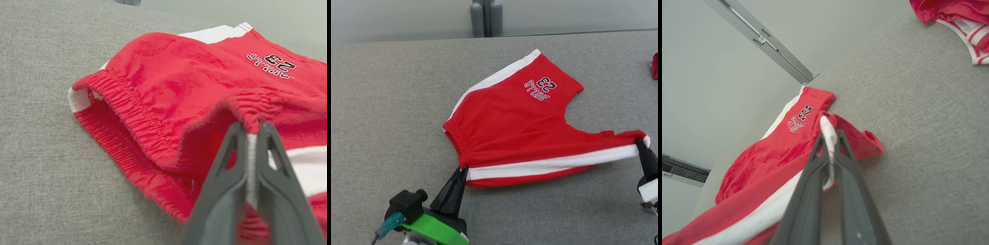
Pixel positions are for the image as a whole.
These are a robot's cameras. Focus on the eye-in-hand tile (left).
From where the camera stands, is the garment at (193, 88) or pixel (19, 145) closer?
Checking the garment at (193, 88) against pixel (19, 145), the one with less depth is pixel (19, 145).

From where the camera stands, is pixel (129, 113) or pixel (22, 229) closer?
Checking pixel (129, 113) against pixel (22, 229), the one with less depth is pixel (22, 229).

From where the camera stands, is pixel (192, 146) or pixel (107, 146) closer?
Checking pixel (192, 146) against pixel (107, 146), the one with less depth is pixel (192, 146).

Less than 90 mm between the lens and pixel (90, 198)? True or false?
false

